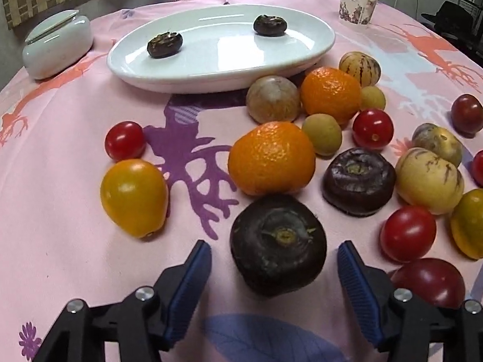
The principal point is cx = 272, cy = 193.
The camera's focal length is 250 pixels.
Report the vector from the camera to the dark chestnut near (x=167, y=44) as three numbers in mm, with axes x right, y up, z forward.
(-121, 152, 241)
